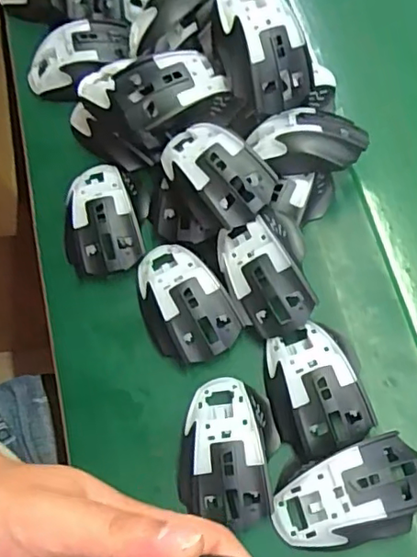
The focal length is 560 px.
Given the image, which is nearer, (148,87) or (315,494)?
(315,494)

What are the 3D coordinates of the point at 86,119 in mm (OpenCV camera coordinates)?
(-112, -145, 558)

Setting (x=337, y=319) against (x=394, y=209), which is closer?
(x=337, y=319)

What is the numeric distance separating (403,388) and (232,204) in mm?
204

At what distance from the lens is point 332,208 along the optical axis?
51.5 centimetres

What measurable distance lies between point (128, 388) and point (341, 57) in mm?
488

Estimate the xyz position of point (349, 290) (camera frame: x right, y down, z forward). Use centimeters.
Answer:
(12.3, 1.2, 47.7)

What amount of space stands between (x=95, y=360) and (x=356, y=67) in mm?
483

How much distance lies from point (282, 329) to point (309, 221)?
0.11 m

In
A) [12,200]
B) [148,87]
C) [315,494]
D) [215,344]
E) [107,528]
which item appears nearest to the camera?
[107,528]

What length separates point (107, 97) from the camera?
1.737ft

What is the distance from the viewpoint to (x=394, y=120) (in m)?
0.57

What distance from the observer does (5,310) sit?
1.05 m

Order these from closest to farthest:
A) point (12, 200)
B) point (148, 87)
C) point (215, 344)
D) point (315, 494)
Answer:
1. point (315, 494)
2. point (215, 344)
3. point (148, 87)
4. point (12, 200)

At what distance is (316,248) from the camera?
497 millimetres

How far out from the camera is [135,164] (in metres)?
0.55

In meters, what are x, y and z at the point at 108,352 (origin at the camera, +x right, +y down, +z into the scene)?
(-0.085, 0.065, 0.485)

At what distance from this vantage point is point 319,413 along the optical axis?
40.9 cm

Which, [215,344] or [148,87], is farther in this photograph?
[148,87]

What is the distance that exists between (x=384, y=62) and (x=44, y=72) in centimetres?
39.4

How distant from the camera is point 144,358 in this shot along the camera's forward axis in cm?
47.5

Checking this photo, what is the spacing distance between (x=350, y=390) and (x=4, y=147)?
0.46m

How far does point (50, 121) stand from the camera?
600mm
